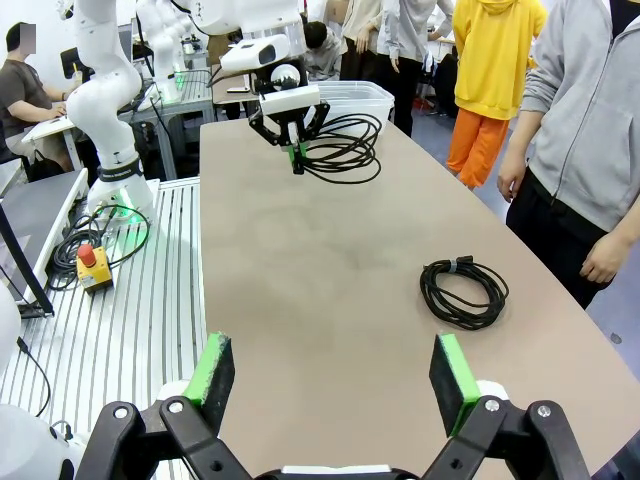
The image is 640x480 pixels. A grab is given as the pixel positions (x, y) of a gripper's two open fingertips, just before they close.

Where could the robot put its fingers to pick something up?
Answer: [[470, 287], [488, 262]]

